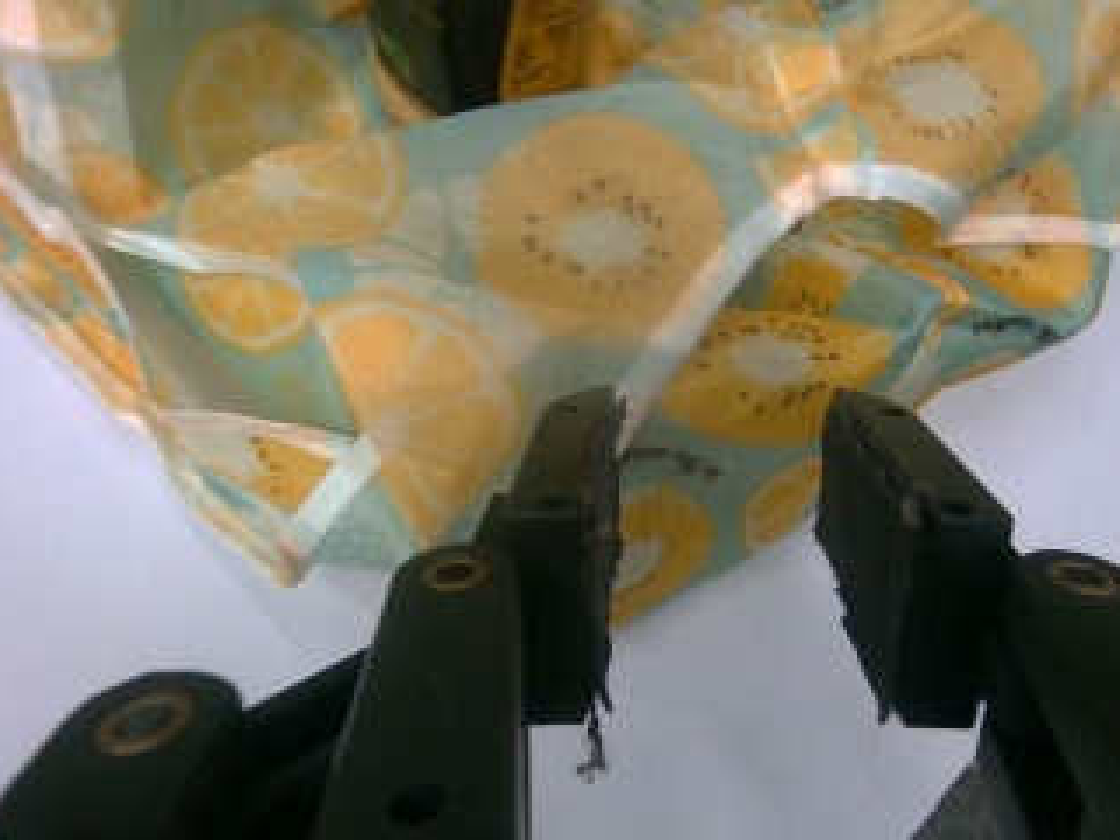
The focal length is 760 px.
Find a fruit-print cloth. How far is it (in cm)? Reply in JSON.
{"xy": [834, 187], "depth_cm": 15.1}
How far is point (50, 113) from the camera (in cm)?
15.8
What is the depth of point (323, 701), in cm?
6.6
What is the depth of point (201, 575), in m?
0.185
